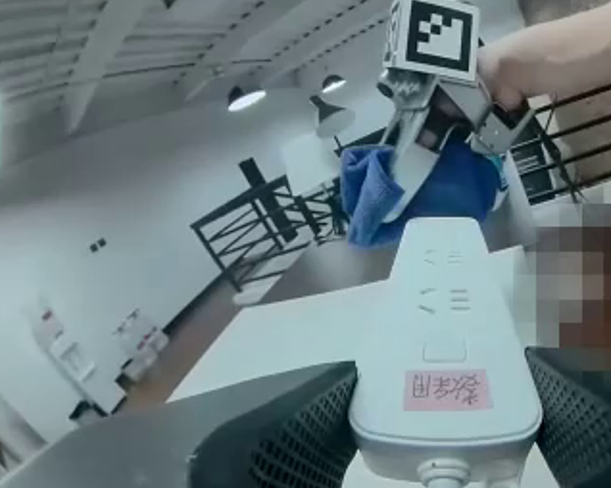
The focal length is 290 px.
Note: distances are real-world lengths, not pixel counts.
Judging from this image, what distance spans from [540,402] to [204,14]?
3439 millimetres

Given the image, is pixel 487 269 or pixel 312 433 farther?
pixel 487 269

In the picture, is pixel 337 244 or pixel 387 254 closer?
pixel 387 254

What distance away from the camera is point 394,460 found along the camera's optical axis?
0.082m

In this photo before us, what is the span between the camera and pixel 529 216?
0.450 meters

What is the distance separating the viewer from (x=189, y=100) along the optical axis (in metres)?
4.564

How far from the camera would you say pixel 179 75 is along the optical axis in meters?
4.283

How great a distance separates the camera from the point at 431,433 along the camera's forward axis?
0.075m

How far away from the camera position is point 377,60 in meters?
4.458

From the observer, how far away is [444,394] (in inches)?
3.31

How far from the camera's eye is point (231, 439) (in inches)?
2.71

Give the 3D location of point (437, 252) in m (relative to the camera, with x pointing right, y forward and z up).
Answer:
(0.069, 0.145, -0.006)

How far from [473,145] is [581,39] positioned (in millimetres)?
124

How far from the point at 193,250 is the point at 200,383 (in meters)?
3.846

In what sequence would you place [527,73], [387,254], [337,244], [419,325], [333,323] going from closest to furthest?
[419,325] < [527,73] < [333,323] < [387,254] < [337,244]

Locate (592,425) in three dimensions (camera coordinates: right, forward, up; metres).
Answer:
(0.069, 0.047, -0.055)

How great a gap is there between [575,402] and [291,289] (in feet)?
2.733

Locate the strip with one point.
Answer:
[444, 321]
